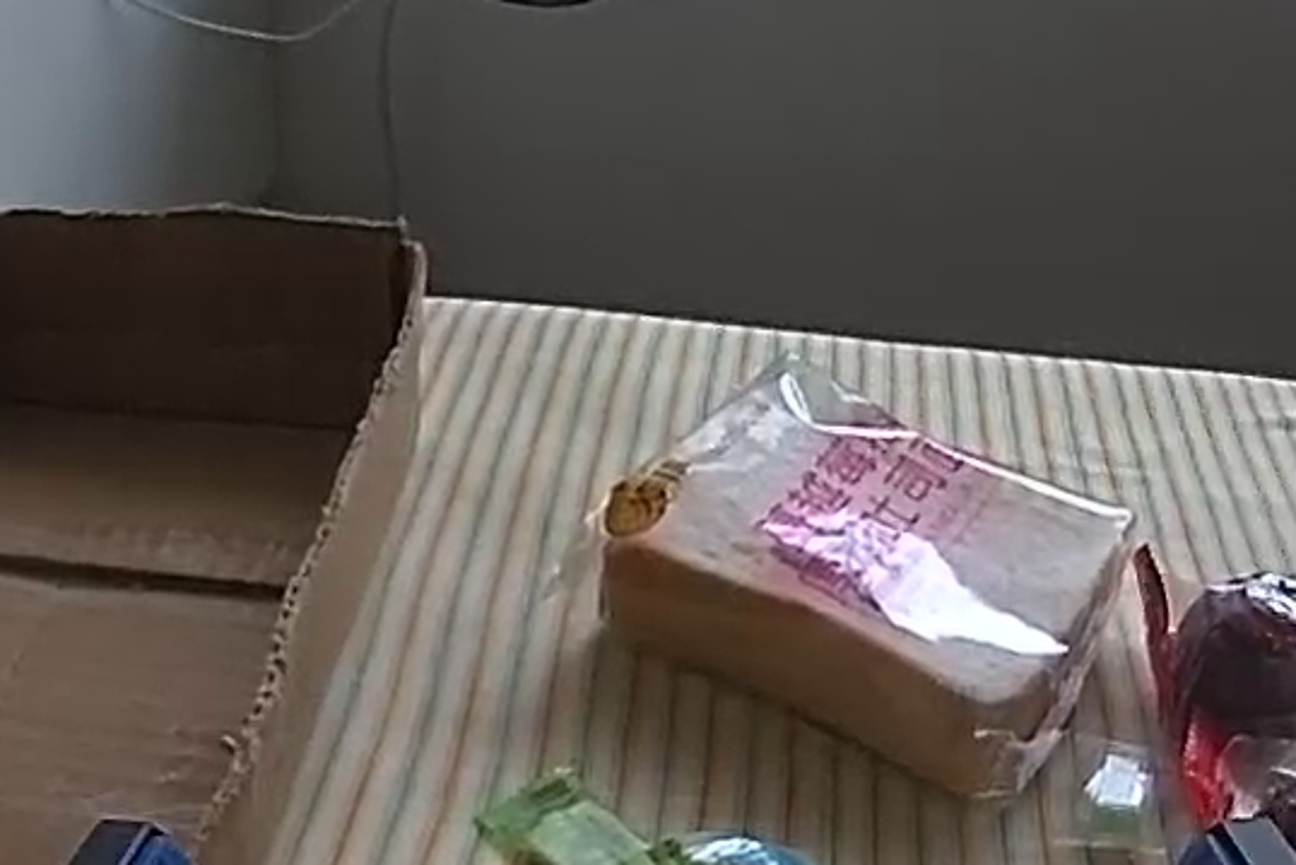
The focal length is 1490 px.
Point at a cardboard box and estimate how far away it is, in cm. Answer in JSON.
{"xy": [10, 550], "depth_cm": 36.4}
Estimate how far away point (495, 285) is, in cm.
90.3
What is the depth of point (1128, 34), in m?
0.80
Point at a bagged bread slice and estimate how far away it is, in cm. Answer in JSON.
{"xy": [921, 593], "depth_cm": 32.5}
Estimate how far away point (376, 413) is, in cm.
32.4
